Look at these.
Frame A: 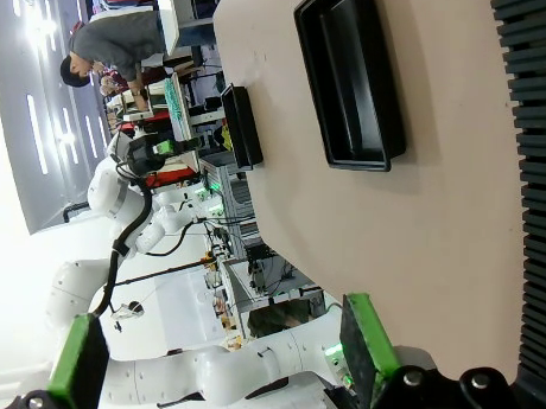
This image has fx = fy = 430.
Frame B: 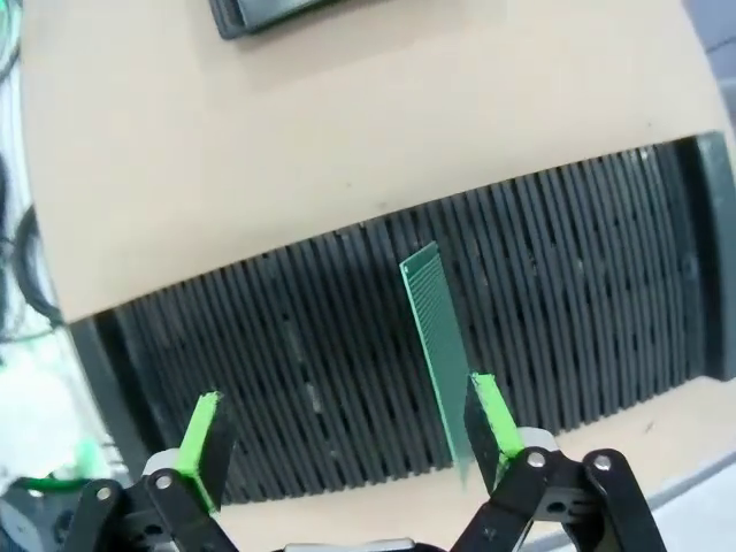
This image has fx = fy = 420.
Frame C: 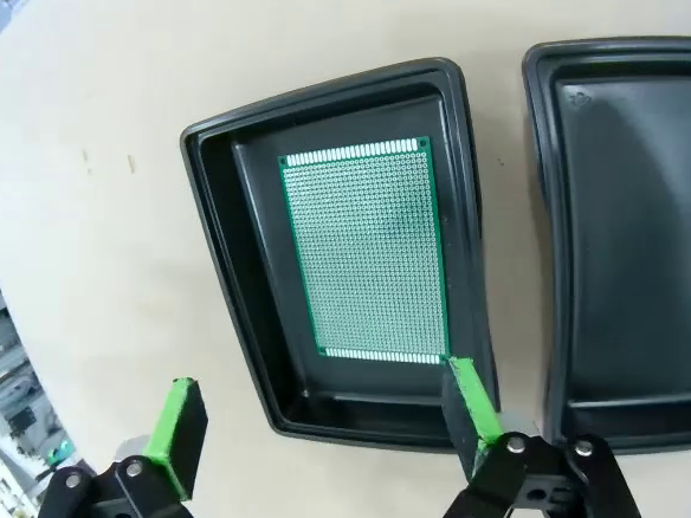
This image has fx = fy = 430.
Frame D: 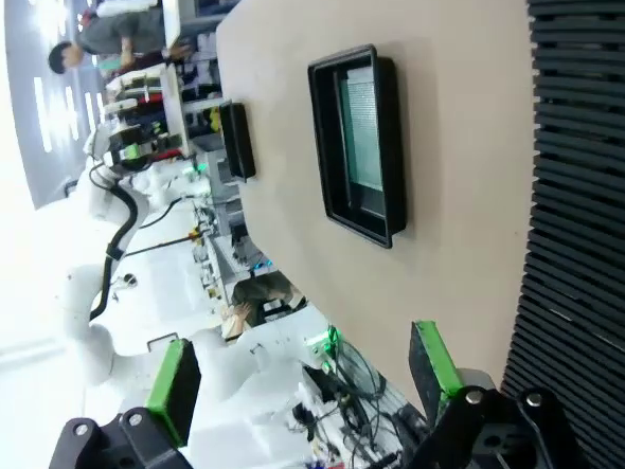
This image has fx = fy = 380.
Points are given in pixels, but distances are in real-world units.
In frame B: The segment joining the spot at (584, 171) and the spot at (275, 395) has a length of 0.8 feet.
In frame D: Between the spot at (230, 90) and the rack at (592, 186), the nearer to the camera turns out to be the rack at (592, 186).
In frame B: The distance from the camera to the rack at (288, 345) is 0.9 feet.
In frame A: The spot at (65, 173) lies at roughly 18.1 feet from the camera.
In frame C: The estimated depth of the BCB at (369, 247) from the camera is 0.7 feet.
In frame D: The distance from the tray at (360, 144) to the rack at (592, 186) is 0.9 feet.
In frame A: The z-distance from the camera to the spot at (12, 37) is 13.7 feet.
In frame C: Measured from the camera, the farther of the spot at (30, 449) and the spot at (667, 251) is the spot at (30, 449).
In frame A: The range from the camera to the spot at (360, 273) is 1.8 feet.
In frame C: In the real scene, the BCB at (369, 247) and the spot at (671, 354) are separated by 0.6 feet, point to point.
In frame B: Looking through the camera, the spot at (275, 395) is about 0.9 feet away.
